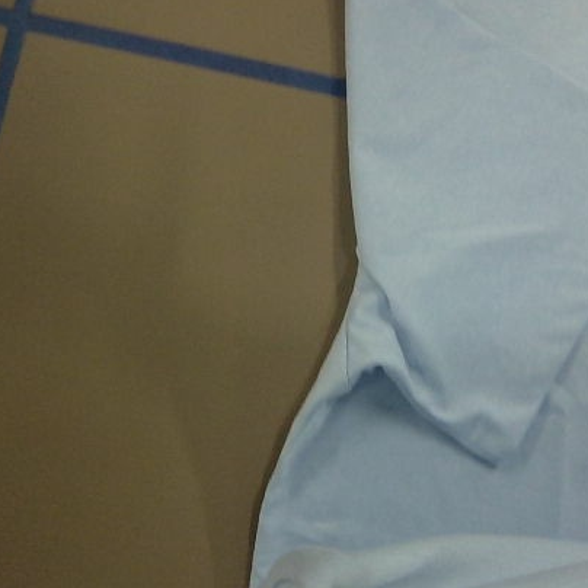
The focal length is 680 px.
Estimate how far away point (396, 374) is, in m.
0.311
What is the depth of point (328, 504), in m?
0.308
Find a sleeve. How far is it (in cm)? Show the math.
Pixel: (508, 189)
Edges: (348, 326), (514, 48)
Size in the image = √((514 - 348)² + (326 - 48)²) = 324 px
Physical size ≈ 16.5 cm
Depth = focal length × physical size / size in the image = 680 × 16.5 / 324 = 34.6 cm
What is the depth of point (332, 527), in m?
0.307
